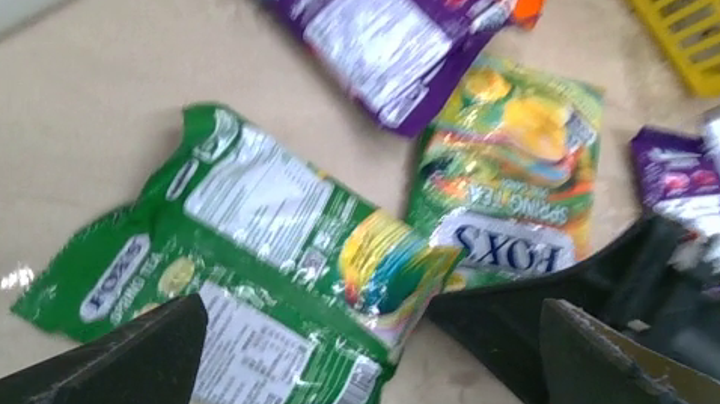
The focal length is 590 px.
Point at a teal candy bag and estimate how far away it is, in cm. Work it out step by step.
Pixel: (314, 284)
Opposite edges: (117, 209), (397, 361)
Span in pixels = sqrt((397 - 117)^2 + (361 - 209)^2) = 319 px
Actual span ≈ 15.2 cm
Distance from the camera = focal length * actual span / span in pixels = 590 * 15.2 / 319 = 28.1 cm
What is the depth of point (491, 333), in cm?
27.3
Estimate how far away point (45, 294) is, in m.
0.26
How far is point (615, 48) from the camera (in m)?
0.45
